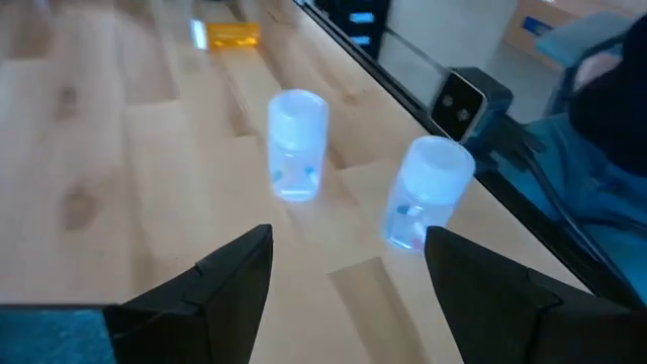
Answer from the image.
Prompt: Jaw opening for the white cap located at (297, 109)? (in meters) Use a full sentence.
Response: In reality, the white cap located at (297, 109) is 0.032 m wide.

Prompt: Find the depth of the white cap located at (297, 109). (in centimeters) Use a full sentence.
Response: In this image, the depth of the white cap located at (297, 109) is roughly 17.3 cm.

